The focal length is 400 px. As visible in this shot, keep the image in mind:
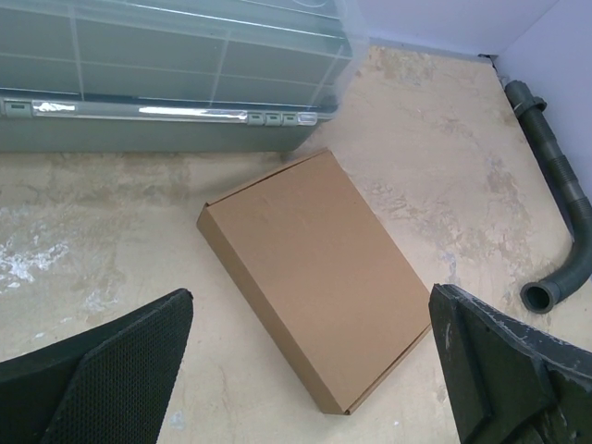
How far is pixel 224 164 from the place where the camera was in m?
0.525

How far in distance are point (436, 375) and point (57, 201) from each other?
0.497 metres

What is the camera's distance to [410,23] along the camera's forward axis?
0.764 m

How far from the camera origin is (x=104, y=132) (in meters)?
0.416

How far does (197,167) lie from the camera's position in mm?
510

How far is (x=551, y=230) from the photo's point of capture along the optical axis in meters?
0.729

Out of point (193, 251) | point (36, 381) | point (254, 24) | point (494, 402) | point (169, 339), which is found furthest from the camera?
point (193, 251)

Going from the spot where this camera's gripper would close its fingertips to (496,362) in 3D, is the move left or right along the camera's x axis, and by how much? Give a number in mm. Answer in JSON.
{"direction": "right", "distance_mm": 44}

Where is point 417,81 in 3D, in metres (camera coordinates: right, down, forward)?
(0.234, -0.269, 0.744)

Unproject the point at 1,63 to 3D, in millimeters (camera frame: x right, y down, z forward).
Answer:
(-219, -119, 322)

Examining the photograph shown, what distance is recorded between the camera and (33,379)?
76 mm

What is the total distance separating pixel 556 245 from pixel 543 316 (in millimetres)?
164

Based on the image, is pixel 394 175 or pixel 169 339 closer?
pixel 169 339

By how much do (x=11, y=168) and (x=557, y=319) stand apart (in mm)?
801

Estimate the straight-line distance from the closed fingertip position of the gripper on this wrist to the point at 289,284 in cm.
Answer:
28.2

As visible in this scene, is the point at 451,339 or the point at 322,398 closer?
the point at 451,339

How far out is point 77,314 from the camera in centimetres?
40.5

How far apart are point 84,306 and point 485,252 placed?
57.1 cm

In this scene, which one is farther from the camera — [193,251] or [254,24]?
[193,251]

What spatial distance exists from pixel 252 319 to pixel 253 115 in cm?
22.7

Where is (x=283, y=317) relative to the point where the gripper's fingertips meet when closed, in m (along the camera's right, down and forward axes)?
(-0.020, 0.072, 0.262)

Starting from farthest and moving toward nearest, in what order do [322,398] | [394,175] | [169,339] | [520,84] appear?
[520,84] > [394,175] > [322,398] > [169,339]

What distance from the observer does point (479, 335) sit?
0.362ft

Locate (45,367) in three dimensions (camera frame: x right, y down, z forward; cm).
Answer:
(-4.8, 2.8, 8.2)

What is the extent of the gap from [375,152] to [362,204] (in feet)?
0.533

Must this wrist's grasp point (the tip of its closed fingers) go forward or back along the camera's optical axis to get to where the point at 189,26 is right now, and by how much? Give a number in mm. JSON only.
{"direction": "forward", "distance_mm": 179}

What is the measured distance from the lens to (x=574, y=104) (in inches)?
30.50
